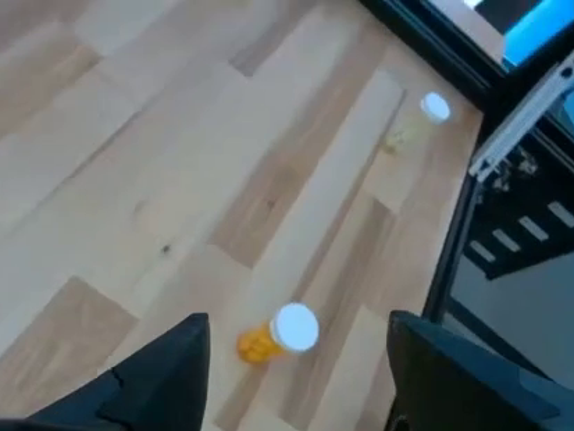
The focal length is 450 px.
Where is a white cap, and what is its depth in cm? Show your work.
Pixel: (295, 321)
Opposite edges: (294, 303), (294, 352)
Size in the image = 352 - 303 = 49 px
True size ≈ 2.6 cm
Depth = focal length · true size / size in the image = 450 · 2.6 / 49 = 23.9 cm
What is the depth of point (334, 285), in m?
0.34
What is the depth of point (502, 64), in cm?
51.4
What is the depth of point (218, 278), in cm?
30.4
